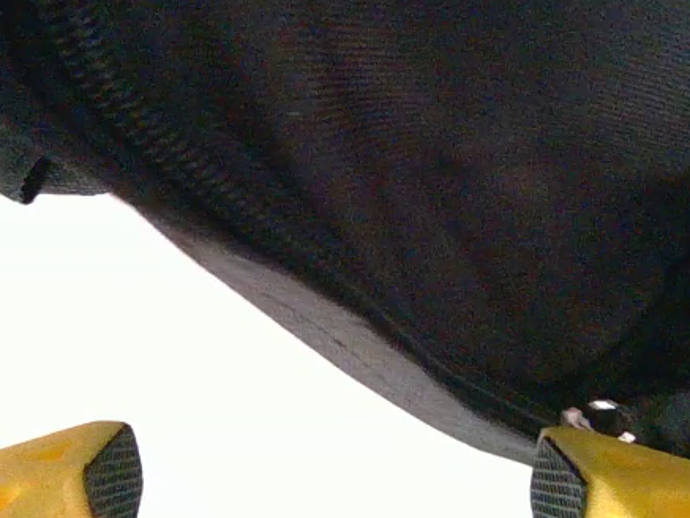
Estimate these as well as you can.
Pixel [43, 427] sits 7.7 inches from the camera.
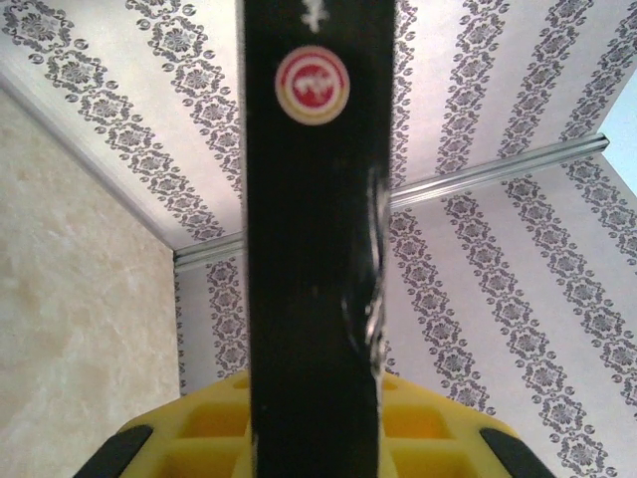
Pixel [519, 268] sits 29.3 inches from the camera.
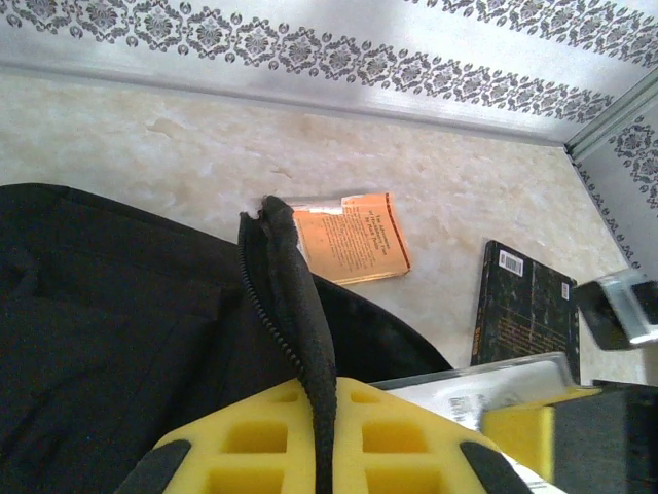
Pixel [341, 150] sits 23.1 inches from the camera.
